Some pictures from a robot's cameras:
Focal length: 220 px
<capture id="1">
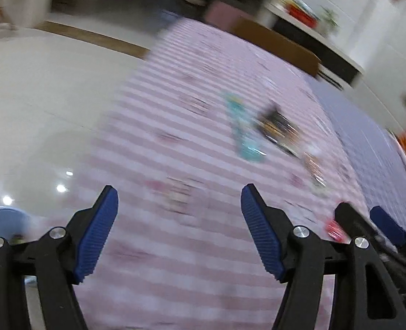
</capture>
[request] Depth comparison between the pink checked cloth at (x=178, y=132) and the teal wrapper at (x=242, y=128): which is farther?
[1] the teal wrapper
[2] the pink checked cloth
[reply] 1
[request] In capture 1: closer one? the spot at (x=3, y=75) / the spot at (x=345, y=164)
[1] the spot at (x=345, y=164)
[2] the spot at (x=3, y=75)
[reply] 1
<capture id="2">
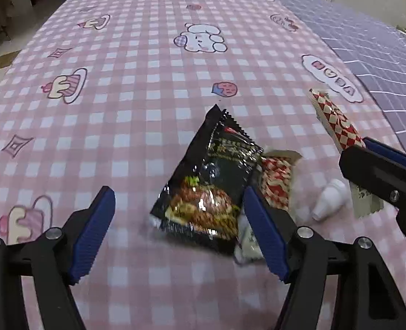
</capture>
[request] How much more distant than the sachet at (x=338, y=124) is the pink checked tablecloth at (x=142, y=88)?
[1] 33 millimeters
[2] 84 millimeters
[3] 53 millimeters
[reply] 2
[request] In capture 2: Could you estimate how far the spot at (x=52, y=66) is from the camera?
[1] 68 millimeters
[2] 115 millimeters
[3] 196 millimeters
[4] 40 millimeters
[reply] 3
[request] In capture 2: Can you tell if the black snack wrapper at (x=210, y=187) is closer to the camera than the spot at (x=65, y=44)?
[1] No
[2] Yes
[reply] 2
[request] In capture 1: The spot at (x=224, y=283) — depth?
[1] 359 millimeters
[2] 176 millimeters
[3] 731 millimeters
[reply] 2
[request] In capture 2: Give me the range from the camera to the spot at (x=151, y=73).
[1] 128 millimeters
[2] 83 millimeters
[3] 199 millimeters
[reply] 3
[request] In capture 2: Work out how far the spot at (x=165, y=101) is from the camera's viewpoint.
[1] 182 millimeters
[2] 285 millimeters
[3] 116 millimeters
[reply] 1
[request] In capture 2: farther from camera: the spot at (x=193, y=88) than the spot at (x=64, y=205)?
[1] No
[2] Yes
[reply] 2
